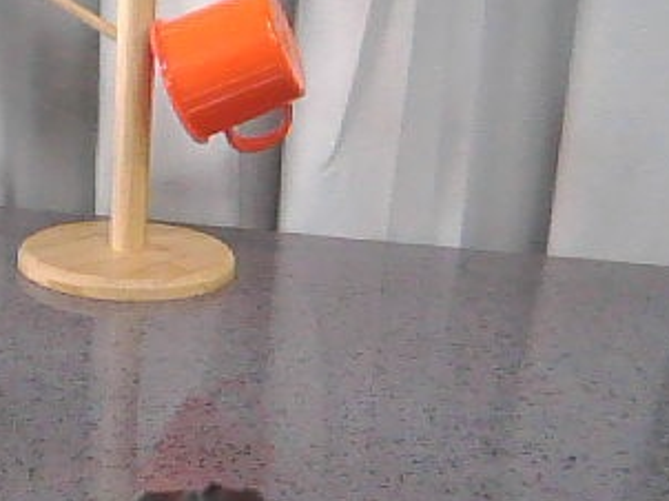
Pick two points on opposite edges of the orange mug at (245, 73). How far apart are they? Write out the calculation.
Physical size ~ 7.3 cm
Edge pixels: (171, 99), (297, 56)
Apparent size = sqrt((297 - 171)**2 + (99 - 56)**2) = 133 px
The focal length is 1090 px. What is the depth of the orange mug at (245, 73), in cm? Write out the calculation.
Depth = focal length * physical size / apparent size = 1090 * 7.3 / 133 = 59.8 cm
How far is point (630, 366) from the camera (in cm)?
56.2
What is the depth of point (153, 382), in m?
0.51
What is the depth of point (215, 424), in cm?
47.1
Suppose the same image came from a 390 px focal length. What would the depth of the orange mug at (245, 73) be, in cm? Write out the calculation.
Depth = focal length * physical size / apparent size = 390 * 7.3 / 133 = 21.4 cm
